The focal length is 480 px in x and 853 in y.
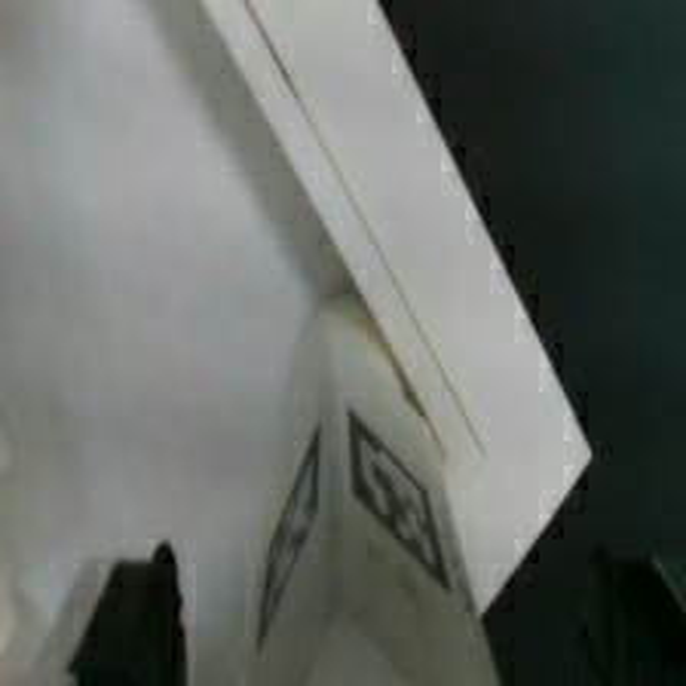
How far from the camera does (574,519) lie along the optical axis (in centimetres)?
16.1

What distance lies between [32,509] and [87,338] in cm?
3.9

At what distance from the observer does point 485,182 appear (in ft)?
0.460

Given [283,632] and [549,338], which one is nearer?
[283,632]

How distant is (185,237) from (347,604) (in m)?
0.096

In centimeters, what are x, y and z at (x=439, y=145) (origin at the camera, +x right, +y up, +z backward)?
(2.1, 2.5, -11.0)

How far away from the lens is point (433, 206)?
0.113 m

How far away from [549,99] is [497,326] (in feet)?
0.148

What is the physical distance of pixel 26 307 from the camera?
0.140m

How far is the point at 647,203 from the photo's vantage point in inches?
5.63

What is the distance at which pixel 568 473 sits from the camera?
5.02 inches

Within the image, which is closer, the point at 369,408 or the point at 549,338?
the point at 369,408

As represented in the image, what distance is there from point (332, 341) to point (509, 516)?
2.15 inches

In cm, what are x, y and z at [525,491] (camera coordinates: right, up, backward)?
(4.7, -2.3, -12.8)

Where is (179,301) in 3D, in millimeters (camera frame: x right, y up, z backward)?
(-49, 6, -141)

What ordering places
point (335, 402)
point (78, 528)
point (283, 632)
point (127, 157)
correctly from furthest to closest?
point (78, 528) → point (127, 157) → point (335, 402) → point (283, 632)

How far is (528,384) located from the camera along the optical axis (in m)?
0.122

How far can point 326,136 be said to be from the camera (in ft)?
0.358

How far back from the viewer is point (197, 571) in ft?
0.517

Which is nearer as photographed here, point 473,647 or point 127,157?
point 473,647

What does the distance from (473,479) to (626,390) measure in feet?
0.206

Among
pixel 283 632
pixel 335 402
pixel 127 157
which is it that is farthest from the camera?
pixel 127 157

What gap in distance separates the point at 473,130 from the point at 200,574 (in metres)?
0.115
